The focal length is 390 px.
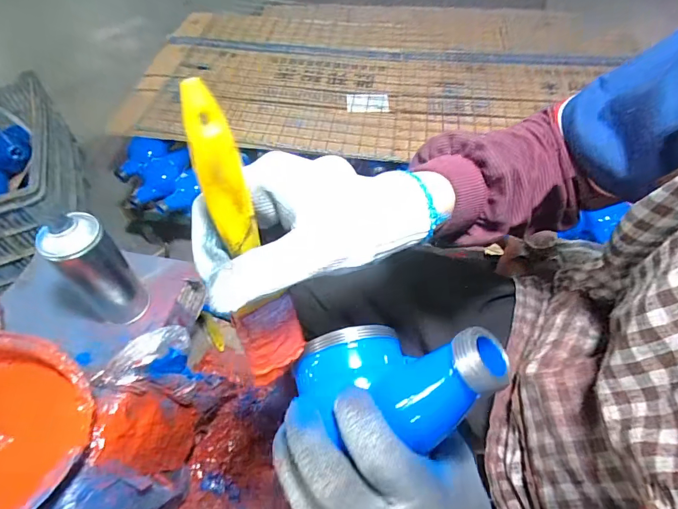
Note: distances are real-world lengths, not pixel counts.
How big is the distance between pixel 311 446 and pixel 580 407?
249 mm

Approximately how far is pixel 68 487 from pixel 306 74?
97.8cm

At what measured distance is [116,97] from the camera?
3.871 ft

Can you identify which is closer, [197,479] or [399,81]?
[197,479]

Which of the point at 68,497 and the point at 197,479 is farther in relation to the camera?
the point at 197,479

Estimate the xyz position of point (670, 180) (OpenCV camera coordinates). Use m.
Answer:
(0.196, -0.044, 0.230)

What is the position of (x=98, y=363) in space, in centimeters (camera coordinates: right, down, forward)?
(-31.1, 14.1, 50.6)

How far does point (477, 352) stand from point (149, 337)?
1.494 ft

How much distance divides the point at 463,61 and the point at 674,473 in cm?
110.1

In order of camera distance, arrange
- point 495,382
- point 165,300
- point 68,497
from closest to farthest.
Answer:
point 495,382, point 68,497, point 165,300

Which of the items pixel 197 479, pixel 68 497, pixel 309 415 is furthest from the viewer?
pixel 197 479

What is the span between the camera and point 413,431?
210mm

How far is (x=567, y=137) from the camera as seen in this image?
31.5 cm

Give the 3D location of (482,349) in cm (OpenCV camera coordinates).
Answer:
(7.1, 4.7, 19.3)

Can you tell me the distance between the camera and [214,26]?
45.16 inches

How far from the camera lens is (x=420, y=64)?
3.526ft

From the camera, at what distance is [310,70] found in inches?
41.31

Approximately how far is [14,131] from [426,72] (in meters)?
1.012

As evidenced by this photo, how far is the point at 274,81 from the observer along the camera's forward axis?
101.0 centimetres

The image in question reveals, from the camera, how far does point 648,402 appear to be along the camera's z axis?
0.254 m

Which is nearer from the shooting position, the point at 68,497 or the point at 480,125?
the point at 68,497

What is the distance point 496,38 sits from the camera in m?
1.151

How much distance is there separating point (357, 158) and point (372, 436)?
719 mm
